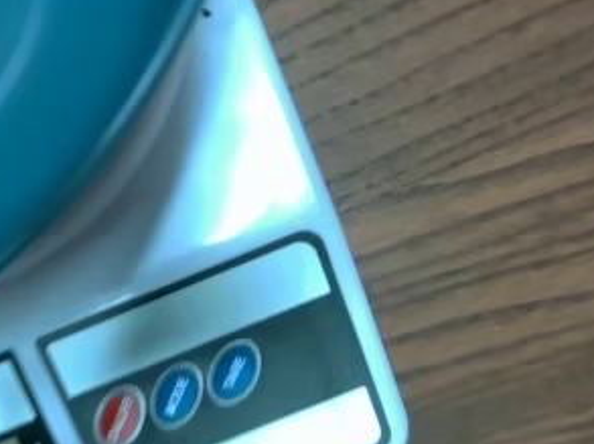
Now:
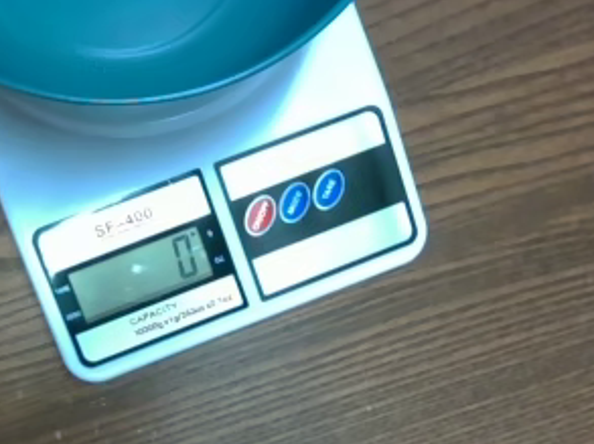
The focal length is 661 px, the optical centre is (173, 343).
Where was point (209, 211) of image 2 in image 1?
[33, 415]
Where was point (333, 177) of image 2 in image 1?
[241, 352]
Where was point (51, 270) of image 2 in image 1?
out of view
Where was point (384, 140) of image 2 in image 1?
[328, 288]
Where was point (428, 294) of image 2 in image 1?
out of view
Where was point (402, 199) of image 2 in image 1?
[362, 383]
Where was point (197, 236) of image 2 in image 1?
out of view
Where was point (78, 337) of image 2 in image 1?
out of view
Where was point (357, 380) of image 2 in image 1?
out of view
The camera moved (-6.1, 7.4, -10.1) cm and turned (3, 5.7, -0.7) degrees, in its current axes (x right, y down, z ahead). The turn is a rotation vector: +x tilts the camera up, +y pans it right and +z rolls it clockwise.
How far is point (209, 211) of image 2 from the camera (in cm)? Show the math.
Match in image 1: (33, 415)
Lens distortion: small
With the camera's turn undone = (33, 415) rotated by (-3, -5.7, 0.7) degrees = (-40, 451)
Parallax in x = -40 − 209 = -249 px
Pixels from centre = -40 − 173 = -213 px
Depth = (focal length × move right − pixels from centre × move ahead) ÷ parallax = (661 × (-6.1) − (-213) × (-10.1)) ÷ (-249) = (-4032.1 − 2151.3) ÷ (-249) = -6183.4 ÷ (-249) = 24.8 cm
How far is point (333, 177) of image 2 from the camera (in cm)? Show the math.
Match in image 1: (241, 352)
Lens distortion: small
With the camera's turn undone = (241, 352) rotated by (-3, -5.7, 0.7) degrees = (175, 387)
Parallax in y = 387 − 177 = 210 px
Pixels from centre = 387 − 343 = 44 px
Depth = (focal length × move down − pixels from centre × move ahead) ÷ parallax = (661 × 7.4 − 44 × (-10.1)) ÷ 210 = (4891.4 − (-444.4)) ÷ 210 = 5335.8 ÷ 210 = 25.4 cm
